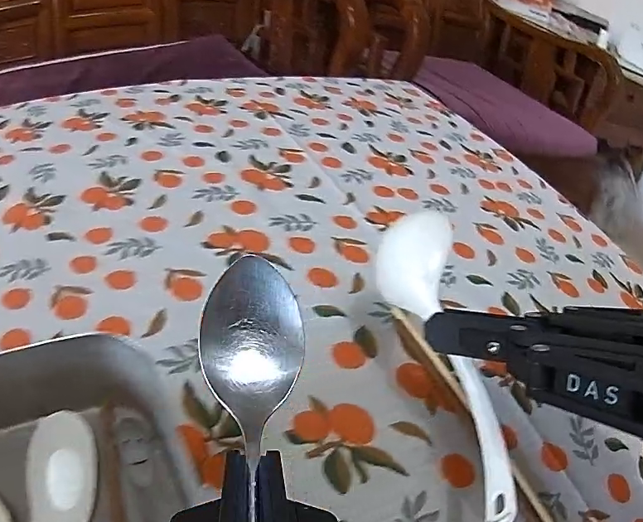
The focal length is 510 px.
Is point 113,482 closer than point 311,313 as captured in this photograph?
Yes

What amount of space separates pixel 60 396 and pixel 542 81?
1.498 meters

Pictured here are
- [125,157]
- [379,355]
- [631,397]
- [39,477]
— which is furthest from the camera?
[125,157]

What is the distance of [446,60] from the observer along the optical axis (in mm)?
1452

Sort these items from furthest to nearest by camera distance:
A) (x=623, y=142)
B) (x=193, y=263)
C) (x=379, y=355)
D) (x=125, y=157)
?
(x=623, y=142) > (x=125, y=157) > (x=193, y=263) > (x=379, y=355)

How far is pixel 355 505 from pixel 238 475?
14.6cm

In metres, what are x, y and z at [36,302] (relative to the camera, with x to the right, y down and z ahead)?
(-0.181, 0.022, 0.288)

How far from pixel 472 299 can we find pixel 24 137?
0.463 metres

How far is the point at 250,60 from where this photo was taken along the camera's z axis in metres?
1.089

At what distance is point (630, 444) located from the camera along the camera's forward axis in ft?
0.948

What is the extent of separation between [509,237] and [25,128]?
51.1 cm

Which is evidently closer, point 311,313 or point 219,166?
point 311,313

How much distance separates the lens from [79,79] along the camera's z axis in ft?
2.975

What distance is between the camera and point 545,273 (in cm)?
42.7

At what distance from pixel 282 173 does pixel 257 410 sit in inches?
14.07

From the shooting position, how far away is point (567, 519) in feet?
0.781

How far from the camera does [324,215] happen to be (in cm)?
42.0

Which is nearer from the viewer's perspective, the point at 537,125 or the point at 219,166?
the point at 219,166

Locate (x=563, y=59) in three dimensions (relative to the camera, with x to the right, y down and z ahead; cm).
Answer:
(70.6, -60.0, 128.0)

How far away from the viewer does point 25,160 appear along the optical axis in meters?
0.425

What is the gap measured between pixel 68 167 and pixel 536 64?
1.368m

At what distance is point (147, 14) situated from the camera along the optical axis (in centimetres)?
109.9

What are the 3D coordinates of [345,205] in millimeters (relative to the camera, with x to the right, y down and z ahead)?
(21, -49, 440)
